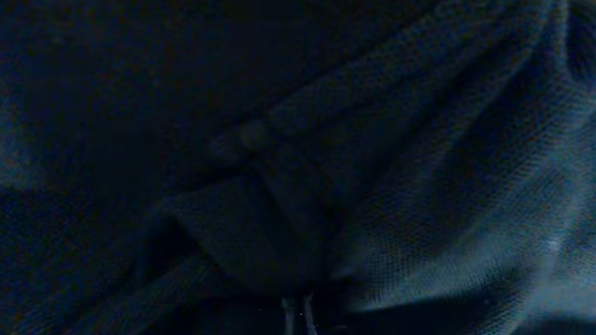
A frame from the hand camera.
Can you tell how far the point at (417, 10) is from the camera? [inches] 2.9 inches
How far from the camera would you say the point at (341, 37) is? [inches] 3.0 inches
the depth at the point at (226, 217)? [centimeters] 8.2 centimeters
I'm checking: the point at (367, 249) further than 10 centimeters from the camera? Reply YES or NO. NO
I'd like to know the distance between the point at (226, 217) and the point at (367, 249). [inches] 1.4 inches
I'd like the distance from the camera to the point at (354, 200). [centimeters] 8.5 centimeters
